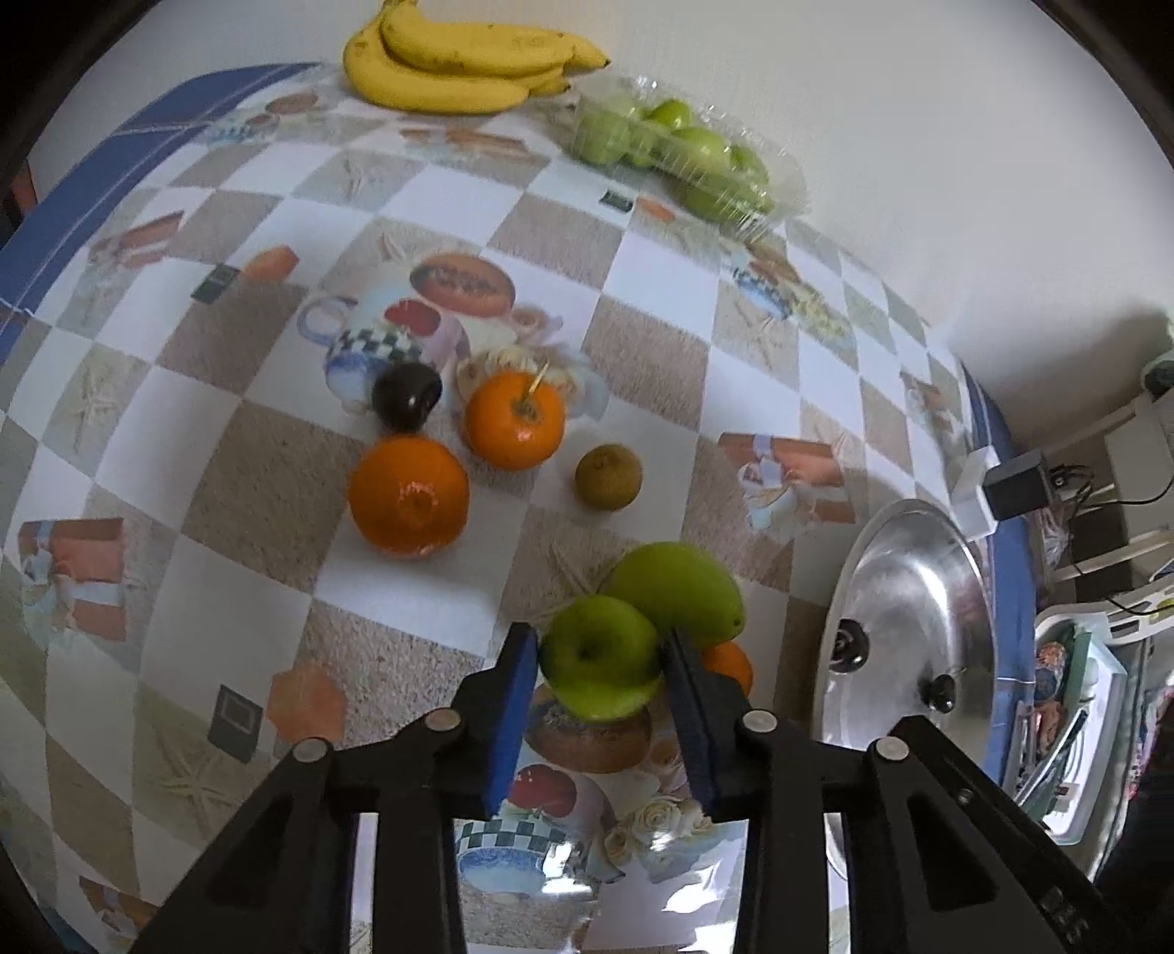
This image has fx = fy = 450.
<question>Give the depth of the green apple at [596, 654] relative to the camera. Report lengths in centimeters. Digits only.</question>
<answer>11.2</answer>
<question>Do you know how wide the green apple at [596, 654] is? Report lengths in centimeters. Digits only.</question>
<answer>3.3</answer>
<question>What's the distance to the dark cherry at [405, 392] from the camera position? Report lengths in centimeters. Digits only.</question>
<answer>14.9</answer>
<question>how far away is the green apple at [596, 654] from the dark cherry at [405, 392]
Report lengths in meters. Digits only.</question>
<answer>0.112</answer>
